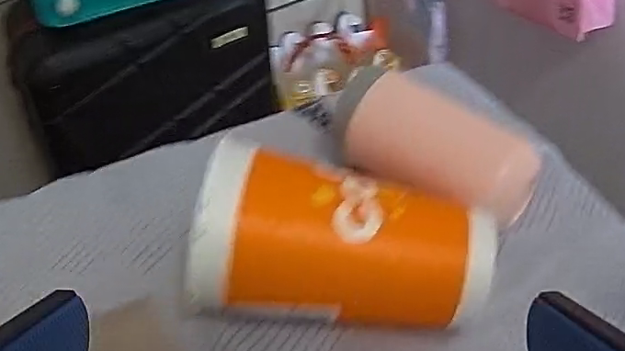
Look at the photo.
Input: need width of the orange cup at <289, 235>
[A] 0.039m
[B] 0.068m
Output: [B] 0.068m
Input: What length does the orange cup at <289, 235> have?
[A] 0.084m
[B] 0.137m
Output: [B] 0.137m
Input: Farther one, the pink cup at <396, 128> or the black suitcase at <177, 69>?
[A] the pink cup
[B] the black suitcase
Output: [B] the black suitcase
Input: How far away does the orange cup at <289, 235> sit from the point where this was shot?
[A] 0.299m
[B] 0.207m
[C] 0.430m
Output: [A] 0.299m
